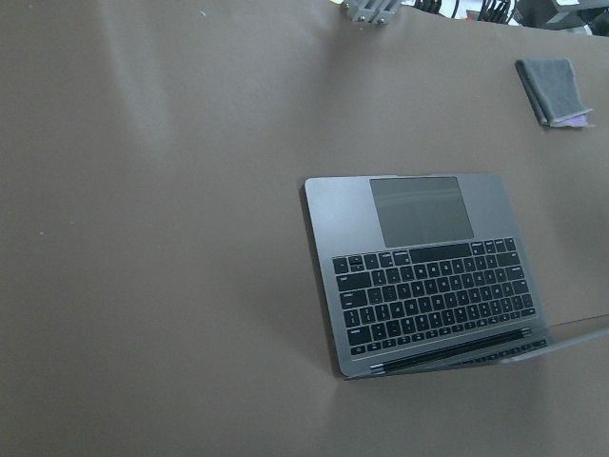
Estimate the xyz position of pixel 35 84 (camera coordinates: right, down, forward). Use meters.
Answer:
(-0.250, -0.136, 0.409)

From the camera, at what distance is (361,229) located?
49.4 cm

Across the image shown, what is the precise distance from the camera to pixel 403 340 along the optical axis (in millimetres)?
471

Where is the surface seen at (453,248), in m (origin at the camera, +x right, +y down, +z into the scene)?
(0.180, 0.021, 0.538)

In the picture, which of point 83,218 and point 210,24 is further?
point 210,24

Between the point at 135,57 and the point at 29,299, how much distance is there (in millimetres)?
261

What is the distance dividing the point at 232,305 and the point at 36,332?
0.525ft

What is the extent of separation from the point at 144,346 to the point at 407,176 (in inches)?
13.95

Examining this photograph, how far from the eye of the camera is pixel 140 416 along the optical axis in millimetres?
359

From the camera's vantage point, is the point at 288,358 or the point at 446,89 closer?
the point at 288,358

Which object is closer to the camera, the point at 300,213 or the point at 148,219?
the point at 148,219

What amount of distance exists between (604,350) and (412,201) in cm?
35.1

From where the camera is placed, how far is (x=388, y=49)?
0.617 m

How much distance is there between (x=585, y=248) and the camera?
0.654 m

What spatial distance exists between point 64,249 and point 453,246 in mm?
418

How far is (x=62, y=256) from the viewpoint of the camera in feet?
1.223

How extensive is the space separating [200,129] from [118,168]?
0.305 feet

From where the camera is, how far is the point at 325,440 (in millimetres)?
414

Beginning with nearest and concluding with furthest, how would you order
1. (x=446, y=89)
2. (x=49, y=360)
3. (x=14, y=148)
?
1. (x=49, y=360)
2. (x=14, y=148)
3. (x=446, y=89)

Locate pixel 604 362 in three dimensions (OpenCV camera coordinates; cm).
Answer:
(40.6, 17.8, 59.7)

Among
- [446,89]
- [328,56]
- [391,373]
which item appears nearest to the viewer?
[391,373]

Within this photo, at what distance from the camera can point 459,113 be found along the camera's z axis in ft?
2.082

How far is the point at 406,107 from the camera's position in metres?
0.596
